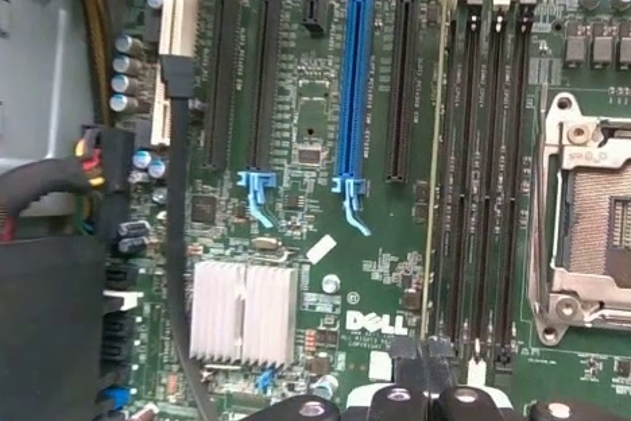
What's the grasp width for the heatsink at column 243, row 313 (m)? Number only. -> 0.045
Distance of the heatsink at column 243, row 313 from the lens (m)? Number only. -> 0.227
